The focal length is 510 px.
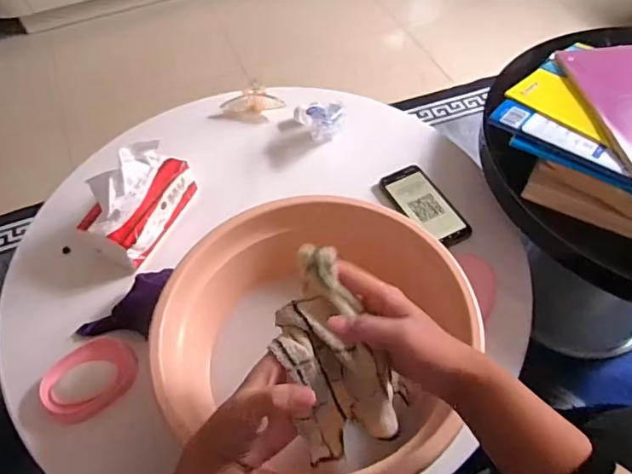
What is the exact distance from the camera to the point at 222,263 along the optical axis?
2.117 ft

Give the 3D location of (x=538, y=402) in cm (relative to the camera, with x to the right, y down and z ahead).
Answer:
(18.1, 13.5, 41.2)

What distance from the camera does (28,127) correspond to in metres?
1.98

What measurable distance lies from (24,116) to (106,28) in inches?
18.59

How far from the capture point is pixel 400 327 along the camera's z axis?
16.08 inches

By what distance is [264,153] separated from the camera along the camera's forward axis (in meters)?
0.93

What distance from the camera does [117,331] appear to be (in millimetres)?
701

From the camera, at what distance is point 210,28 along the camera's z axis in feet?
6.66

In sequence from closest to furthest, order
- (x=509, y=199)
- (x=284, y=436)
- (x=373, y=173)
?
(x=284, y=436), (x=509, y=199), (x=373, y=173)

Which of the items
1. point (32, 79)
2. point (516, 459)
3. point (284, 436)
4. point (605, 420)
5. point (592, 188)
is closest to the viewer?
point (516, 459)

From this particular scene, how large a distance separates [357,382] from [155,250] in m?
0.46

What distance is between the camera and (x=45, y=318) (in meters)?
0.76

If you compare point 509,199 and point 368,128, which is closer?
point 509,199

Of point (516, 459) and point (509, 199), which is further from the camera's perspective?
point (509, 199)

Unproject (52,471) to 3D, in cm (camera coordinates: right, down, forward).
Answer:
(-31.5, 28.0, 60.6)

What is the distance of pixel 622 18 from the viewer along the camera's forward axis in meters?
1.99

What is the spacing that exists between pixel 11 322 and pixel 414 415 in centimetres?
58.5

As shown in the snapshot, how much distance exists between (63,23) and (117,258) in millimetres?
1683

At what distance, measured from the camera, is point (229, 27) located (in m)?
2.13

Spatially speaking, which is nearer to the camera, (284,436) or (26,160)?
(284,436)

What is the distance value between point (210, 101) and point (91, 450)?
64.1 cm

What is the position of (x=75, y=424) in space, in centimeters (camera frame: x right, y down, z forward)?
(-30.1, 23.4, 63.5)
